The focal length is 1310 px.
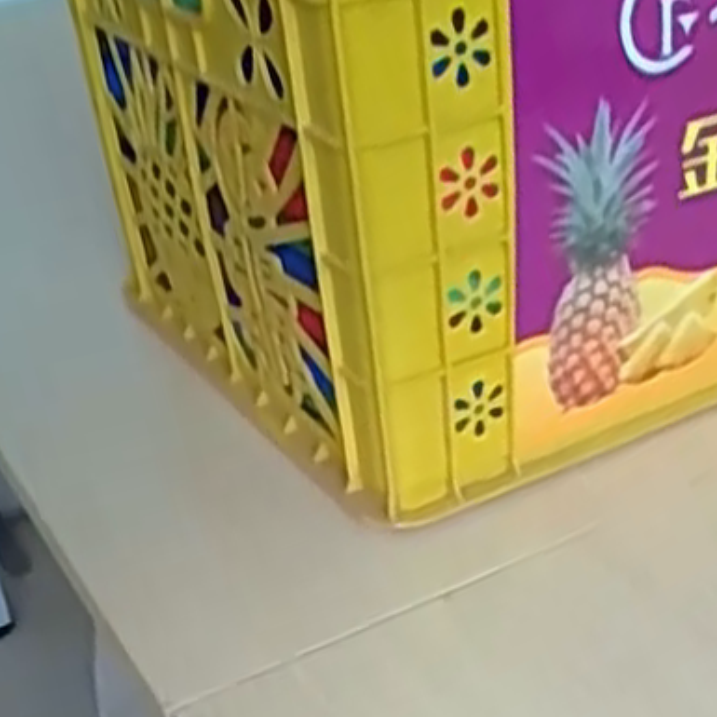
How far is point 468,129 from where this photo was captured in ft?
2.004

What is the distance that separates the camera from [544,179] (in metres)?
0.636

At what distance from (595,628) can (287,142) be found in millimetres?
275

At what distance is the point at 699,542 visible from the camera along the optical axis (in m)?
0.640

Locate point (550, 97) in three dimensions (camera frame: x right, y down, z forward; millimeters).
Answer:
(90, -122, 623)

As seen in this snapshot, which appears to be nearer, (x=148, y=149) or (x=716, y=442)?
(x=716, y=442)

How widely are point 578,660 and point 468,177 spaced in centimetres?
22.7

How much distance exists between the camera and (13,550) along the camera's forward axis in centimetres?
242.1

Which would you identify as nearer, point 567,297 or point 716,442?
point 567,297

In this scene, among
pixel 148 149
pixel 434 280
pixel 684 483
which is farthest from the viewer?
pixel 148 149

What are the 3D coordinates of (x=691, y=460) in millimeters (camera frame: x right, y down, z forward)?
(184, 56, 715)

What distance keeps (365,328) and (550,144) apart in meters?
0.124

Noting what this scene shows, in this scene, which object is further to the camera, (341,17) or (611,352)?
(611,352)

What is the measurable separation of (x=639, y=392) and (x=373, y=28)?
0.873 feet

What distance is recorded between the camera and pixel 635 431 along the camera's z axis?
2.391 ft

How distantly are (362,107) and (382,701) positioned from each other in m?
0.259

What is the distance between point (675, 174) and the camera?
67.6cm

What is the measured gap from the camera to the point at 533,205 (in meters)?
0.637

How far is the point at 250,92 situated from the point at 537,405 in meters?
0.219

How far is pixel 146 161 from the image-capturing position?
87.1cm

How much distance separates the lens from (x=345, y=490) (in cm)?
70.2

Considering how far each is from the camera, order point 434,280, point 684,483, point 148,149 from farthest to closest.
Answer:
1. point 148,149
2. point 684,483
3. point 434,280

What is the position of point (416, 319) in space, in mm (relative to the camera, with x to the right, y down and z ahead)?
(28, -19, 638)
